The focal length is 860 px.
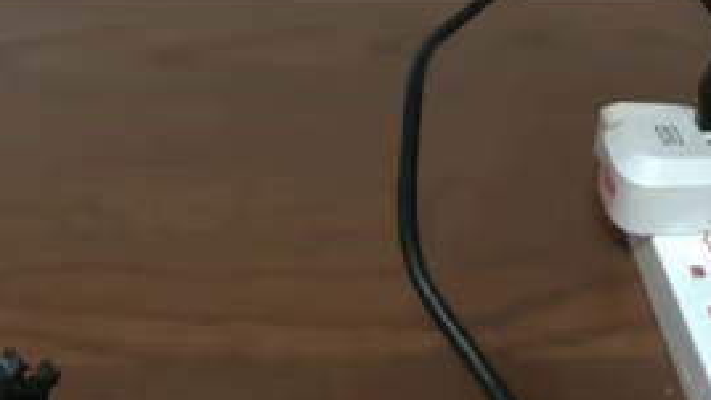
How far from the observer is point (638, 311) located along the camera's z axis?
34.5cm

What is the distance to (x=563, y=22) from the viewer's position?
56.4 cm

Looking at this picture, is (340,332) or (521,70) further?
(521,70)

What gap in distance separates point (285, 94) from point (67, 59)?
0.467 feet

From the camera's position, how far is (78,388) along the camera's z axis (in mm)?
331

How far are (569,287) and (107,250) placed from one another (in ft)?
0.66

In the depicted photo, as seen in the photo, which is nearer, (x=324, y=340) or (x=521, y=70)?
(x=324, y=340)

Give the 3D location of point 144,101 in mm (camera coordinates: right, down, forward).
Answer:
(-116, -56, 498)

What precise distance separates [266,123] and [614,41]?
0.23 meters

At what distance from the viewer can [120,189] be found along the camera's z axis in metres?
0.43

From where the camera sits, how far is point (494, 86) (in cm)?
49.9

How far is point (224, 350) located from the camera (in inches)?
13.43

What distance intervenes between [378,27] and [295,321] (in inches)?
10.74

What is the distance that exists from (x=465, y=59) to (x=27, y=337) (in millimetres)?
294

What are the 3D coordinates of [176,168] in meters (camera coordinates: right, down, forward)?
(-0.087, -0.017, 0.442)

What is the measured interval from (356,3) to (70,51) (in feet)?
0.62

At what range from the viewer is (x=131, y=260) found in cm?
38.7

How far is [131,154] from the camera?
1.485ft

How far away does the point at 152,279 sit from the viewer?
1.237 feet

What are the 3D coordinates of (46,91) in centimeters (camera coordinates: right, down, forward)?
(-17.4, -6.3, 51.0)
